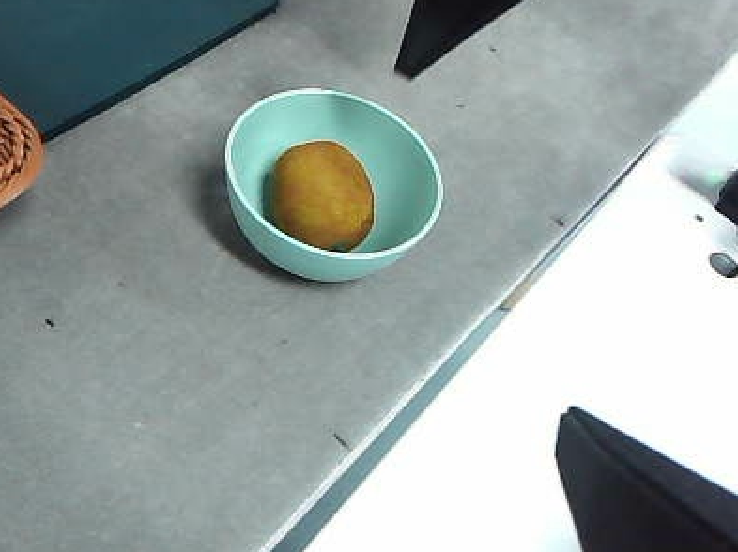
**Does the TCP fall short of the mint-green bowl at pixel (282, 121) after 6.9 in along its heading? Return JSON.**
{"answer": true}

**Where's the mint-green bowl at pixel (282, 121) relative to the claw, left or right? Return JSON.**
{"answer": "right"}

